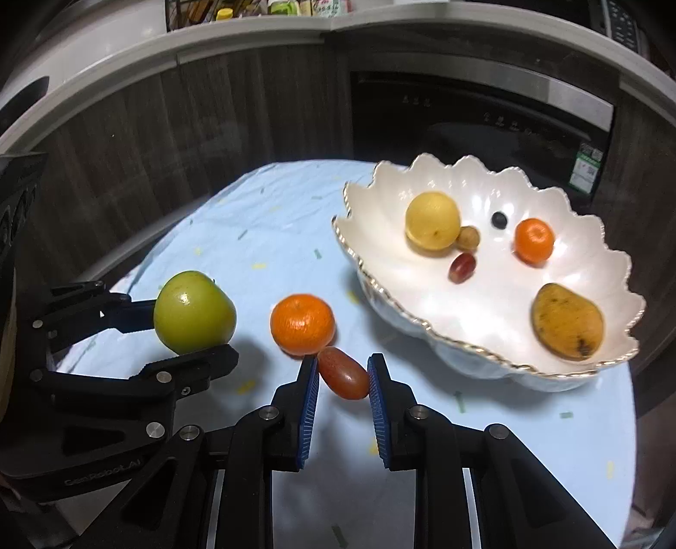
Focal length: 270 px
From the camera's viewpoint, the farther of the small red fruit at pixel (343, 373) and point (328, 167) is point (328, 167).
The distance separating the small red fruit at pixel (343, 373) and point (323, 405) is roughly 60 millimetres.
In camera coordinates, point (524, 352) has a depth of 157 millimetres.
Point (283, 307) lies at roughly 179 millimetres from the camera.
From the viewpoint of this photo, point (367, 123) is 604 millimetres away.
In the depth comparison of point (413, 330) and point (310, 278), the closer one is point (413, 330).
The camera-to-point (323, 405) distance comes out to 156 millimetres.
